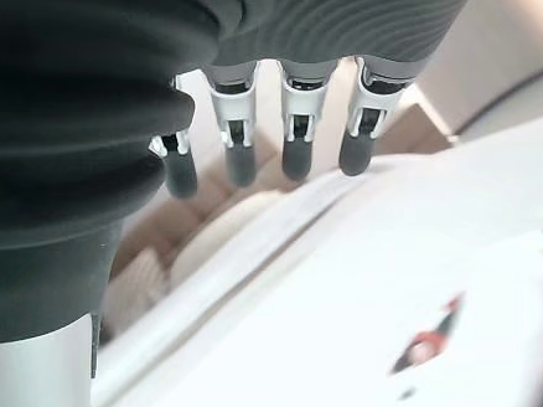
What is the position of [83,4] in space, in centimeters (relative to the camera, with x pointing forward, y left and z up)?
(4.8, 2.2, 2.3)

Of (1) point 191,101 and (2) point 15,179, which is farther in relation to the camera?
(1) point 191,101

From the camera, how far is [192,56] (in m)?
0.065

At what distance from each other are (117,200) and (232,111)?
0.366 ft

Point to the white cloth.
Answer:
(401, 341)

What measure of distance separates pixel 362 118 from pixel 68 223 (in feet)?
0.426

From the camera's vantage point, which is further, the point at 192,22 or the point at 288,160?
the point at 288,160

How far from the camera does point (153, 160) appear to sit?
68 mm

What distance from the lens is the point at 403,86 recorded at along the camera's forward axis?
0.465 ft

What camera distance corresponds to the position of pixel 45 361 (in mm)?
63

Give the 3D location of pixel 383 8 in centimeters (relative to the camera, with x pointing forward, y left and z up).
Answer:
(8.3, -2.2, 3.8)

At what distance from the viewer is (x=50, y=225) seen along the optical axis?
0.177ft

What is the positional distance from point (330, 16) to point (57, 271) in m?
0.070

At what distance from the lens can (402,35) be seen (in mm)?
94

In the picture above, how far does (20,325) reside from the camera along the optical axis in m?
0.059

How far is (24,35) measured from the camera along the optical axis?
47 millimetres

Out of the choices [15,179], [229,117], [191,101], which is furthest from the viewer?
[229,117]
